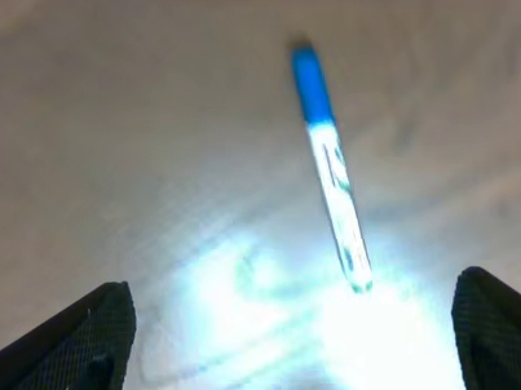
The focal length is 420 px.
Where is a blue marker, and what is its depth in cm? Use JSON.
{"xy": [312, 88], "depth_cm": 21.8}
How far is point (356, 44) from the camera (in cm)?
22.7
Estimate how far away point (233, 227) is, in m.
0.247
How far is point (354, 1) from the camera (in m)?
0.222
